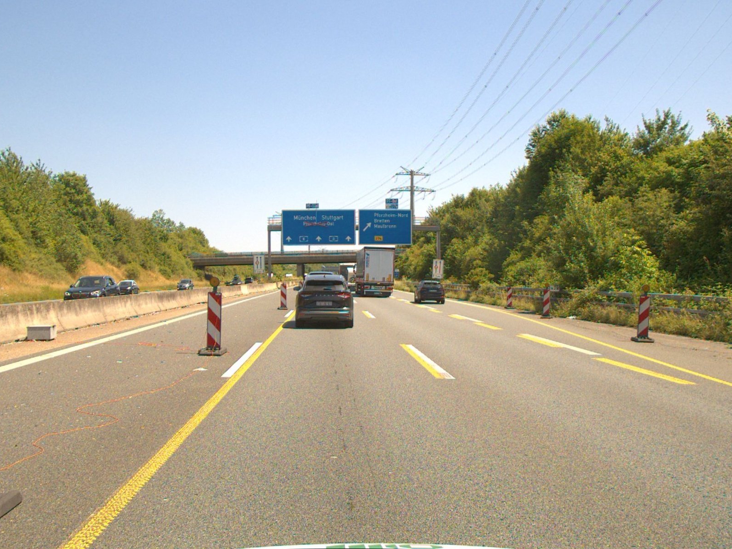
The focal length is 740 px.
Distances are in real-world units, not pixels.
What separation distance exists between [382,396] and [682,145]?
3634 cm

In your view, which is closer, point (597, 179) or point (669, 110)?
point (669, 110)

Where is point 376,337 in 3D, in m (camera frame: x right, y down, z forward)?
(0.27, 1.56, 19.19)

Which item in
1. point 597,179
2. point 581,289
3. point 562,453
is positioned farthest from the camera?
point 597,179

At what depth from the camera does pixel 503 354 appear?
15455 millimetres

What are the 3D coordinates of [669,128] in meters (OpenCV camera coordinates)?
(18.62, -8.53, 45.83)

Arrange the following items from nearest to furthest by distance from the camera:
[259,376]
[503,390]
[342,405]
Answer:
1. [342,405]
2. [503,390]
3. [259,376]

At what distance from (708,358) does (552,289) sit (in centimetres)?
2233

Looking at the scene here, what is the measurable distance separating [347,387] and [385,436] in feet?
9.96

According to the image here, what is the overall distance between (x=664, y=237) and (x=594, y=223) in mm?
3628

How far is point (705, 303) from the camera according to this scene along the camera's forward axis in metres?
23.5

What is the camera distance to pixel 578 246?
36.5 meters

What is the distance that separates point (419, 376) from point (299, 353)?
3808 millimetres

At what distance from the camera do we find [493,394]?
9950 mm

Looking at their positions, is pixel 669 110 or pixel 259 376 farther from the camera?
pixel 669 110

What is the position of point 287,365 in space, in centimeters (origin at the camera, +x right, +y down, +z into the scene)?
(-136, 151, 1280)

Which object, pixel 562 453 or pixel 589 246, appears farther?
pixel 589 246

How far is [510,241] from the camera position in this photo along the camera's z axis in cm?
6582

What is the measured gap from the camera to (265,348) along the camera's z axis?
1586 centimetres

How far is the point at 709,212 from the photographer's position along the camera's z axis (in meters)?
28.9

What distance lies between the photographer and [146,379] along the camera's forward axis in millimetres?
10873

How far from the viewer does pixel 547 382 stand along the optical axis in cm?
1134

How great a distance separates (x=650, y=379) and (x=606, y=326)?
14298 mm
